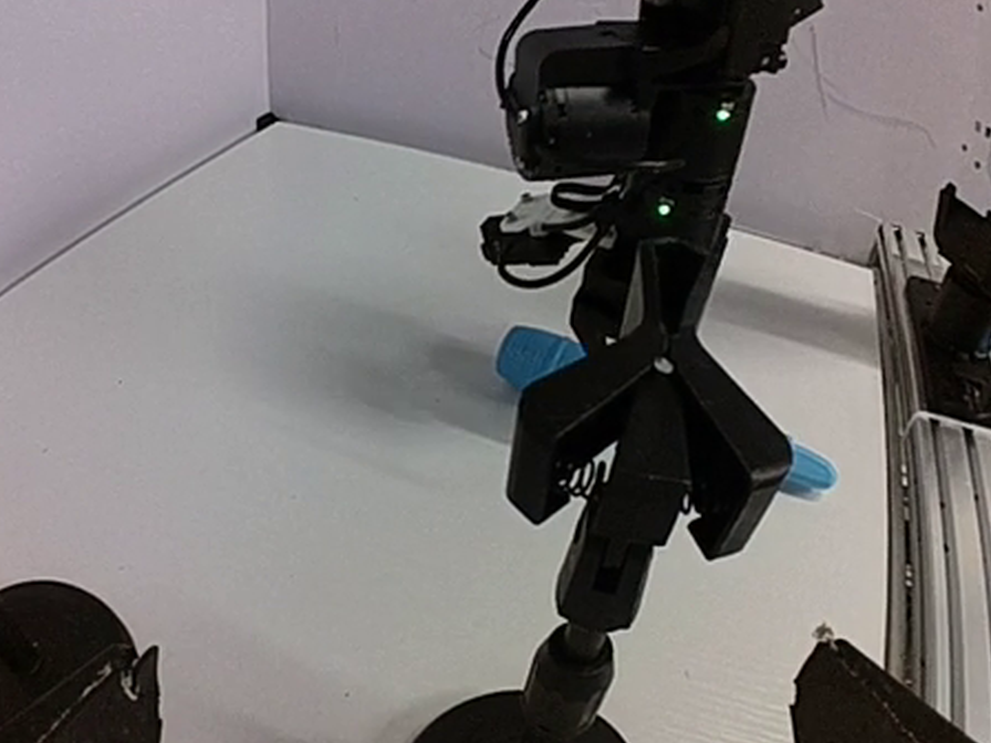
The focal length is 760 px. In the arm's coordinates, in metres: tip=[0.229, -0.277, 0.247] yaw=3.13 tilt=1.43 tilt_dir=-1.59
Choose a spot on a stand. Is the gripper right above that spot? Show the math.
Stand: pixel (21, 640)
Going straight down, the gripper lands: below the image
Error right in the image ≈ -0.203 m
Error up in the image ≈ 0.105 m
Image right, in the arm's axes = (cos(yaw), sin(yaw)) = (cos(3.13), sin(3.13)) = (-1.000, 0.012)
Image up, in the arm's axes = (-sin(yaw), cos(yaw)) = (-0.012, -1.000)
Move = error right × image right + error up × image up = -0.203 × (-1.000, 0.012) + 0.105 × (-0.012, -1.000) = (0.202, -0.107) m
Target = tip + move = (0.229, -0.277) + (0.202, -0.107) = (0.431, -0.384) m
Distance to move = √(0.202² + (-0.107)²) = 0.229 m
Lined up (within 0.02 m)? 0.229 ≥ 0.02, so no
